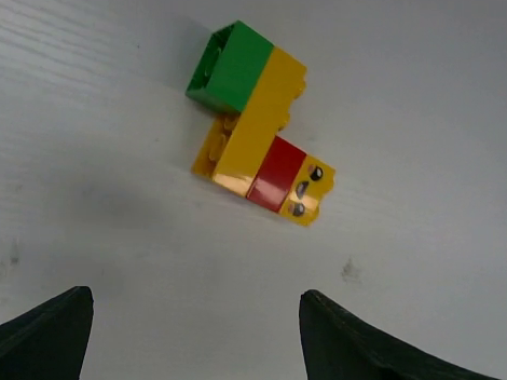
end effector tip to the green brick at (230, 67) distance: 0.096 m.
